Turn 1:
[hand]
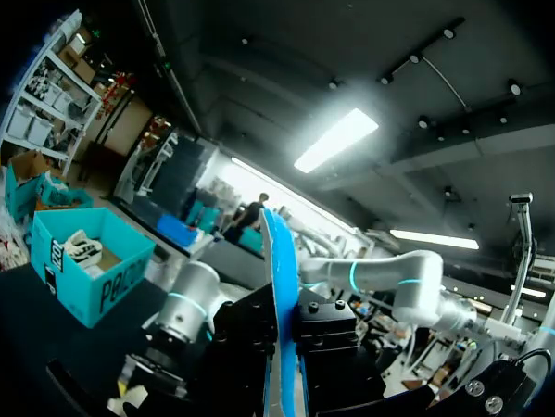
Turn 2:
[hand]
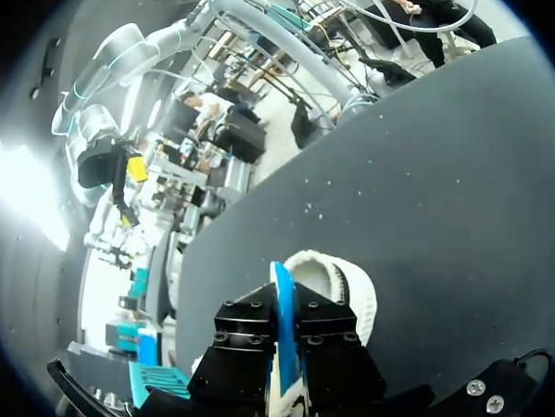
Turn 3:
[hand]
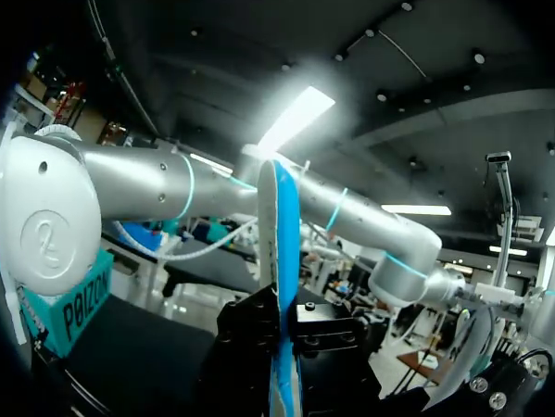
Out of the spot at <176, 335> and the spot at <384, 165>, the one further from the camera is the spot at <384, 165>.
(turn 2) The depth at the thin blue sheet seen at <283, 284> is 0.10 m.
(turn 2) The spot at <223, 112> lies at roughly 2.25 m from the camera.
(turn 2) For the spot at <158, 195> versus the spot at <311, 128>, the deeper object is the spot at <158, 195>.
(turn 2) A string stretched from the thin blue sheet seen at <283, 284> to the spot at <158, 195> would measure 4.15 m.
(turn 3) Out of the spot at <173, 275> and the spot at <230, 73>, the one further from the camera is the spot at <230, 73>.
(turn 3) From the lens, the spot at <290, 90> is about 2.22 m away.
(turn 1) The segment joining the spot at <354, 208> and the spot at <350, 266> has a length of 4.29 m.
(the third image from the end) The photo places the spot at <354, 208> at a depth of 4.50 m.
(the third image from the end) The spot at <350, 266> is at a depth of 0.55 m.
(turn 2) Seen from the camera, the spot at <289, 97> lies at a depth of 1.15 m.
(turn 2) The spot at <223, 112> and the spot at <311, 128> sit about 1.69 m from each other.
